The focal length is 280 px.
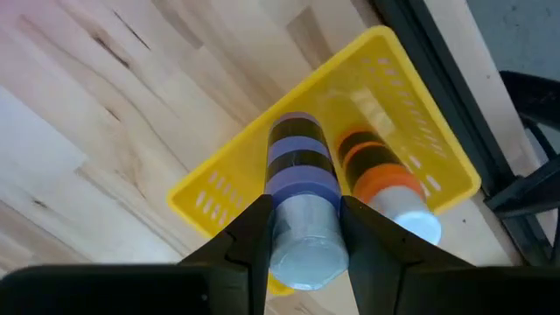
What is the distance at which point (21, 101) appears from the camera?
0.678 ft

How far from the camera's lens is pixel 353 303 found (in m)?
0.291

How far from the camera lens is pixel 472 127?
0.190 meters

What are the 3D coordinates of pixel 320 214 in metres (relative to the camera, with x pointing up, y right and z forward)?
(-0.018, 0.013, 0.091)

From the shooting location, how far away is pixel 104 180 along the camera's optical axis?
0.769ft

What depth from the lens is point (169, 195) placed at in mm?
170

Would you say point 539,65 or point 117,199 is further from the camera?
point 539,65

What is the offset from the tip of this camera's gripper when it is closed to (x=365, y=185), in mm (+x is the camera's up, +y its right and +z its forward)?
(5, 32, 33)

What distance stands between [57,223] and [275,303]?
0.721ft

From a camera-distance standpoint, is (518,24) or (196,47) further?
(518,24)

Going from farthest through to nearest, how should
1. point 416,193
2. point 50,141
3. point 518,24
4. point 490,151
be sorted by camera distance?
point 518,24 > point 50,141 > point 490,151 > point 416,193

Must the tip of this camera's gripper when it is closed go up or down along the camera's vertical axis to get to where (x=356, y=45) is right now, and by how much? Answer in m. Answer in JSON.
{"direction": "up", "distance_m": 0.071}

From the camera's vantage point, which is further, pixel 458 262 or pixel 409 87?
pixel 409 87

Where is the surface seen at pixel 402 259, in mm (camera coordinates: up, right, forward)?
(-22, 26, 61)

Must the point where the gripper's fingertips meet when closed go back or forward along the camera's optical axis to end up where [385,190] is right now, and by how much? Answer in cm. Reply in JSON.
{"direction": "forward", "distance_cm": 2.2}

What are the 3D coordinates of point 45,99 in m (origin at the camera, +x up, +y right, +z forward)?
(0.044, -0.171, 0.205)

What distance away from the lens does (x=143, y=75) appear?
0.645 ft

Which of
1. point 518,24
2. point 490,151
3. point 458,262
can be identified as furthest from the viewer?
point 518,24

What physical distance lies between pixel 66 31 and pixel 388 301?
23.5 cm

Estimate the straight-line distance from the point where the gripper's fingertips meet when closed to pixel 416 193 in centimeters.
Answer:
5.5

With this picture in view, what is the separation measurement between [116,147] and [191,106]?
71 millimetres

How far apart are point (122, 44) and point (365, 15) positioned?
6.24 inches

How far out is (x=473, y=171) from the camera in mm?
159

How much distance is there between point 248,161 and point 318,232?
141 millimetres

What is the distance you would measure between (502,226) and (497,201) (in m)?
0.058

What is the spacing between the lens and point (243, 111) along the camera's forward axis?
0.676 feet

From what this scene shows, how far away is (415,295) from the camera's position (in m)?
0.056
